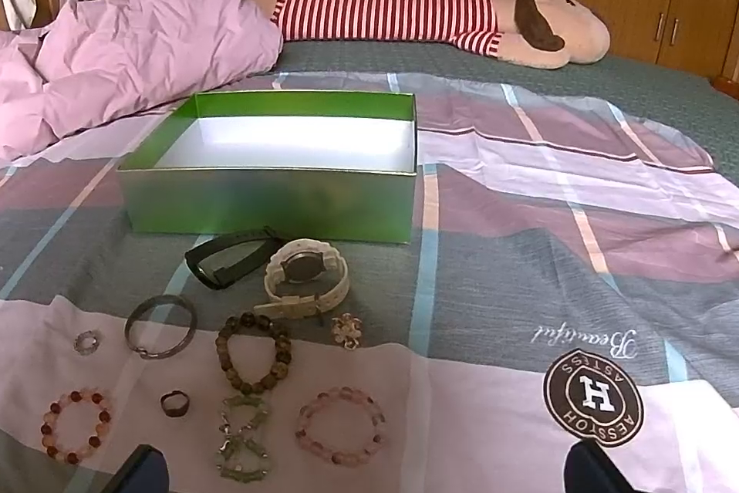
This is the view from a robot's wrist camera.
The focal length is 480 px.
Rotating the picture 90 degrees counterclockwise, which would sit farther left, the jewelry at (347, 457) or the white watch at (305, 259)? Return JSON.
=> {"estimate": "the white watch"}
From the camera's view, which of the two is not the leftmost: the white watch at (305, 259) or the long plush toy at (514, 19)? Return JSON.
=> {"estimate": "the long plush toy"}
If this image were a map with north pointing down, which of the long plush toy at (514, 19) or the jewelry at (347, 457) would lie further north? Return JSON.
=> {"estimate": "the jewelry"}
Suppose a leash fixed at the camera lets a toy go as far as the jewelry at (347, 457) at most. Could the toy get to the long plush toy at (514, 19)? Return JSON.
=> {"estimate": "no"}
Reading the image from right to left, which do you come to first, the jewelry at (347, 457) or the long plush toy at (514, 19)? Return JSON.
=> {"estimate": "the long plush toy"}
